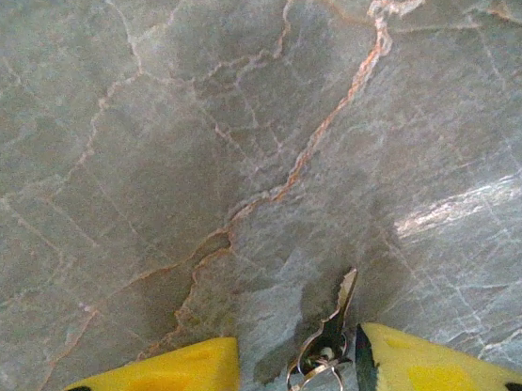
Relative to my fingers, the key near <345, 290> is on my right.
